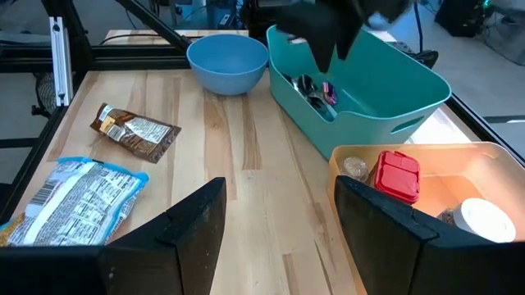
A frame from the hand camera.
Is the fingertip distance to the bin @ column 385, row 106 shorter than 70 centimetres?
Yes
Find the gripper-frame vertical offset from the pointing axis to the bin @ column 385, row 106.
Down by 4.8 centimetres
